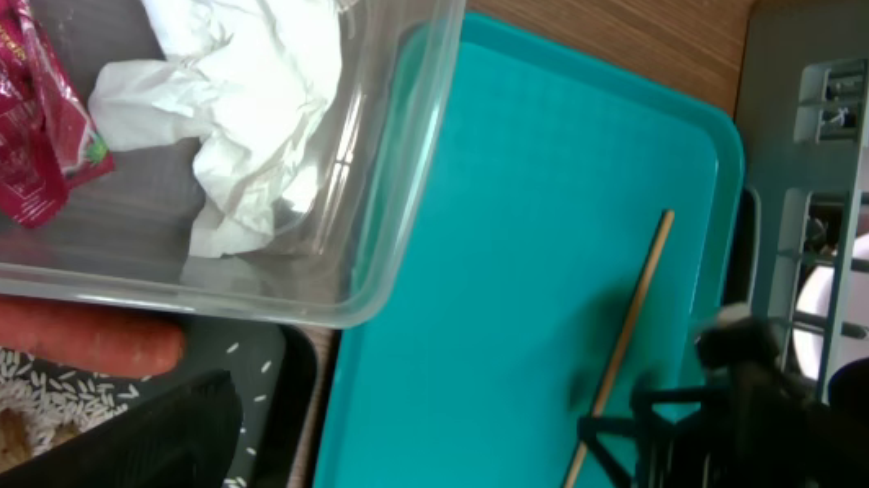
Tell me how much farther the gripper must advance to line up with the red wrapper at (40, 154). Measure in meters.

0.132 m.

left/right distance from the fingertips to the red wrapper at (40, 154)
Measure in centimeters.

Left 18.5 cm.

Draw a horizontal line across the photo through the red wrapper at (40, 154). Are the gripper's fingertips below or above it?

Below.

